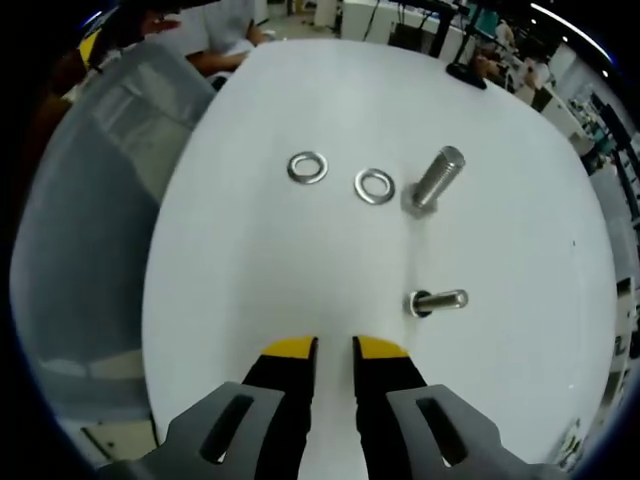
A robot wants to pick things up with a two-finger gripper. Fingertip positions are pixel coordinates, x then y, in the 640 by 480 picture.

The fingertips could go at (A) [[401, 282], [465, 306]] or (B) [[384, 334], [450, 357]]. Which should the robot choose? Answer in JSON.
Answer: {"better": "A", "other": "misses"}

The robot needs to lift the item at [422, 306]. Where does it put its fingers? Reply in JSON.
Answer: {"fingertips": [[417, 323], [445, 283]]}

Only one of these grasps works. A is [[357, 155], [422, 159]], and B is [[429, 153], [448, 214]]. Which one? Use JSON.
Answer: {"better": "B", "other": "finger_hits_object"}

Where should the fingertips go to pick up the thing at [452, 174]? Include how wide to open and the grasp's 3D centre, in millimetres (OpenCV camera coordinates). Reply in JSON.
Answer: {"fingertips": [[413, 162], [457, 199]], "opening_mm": 42, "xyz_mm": [79, -47, 136]}

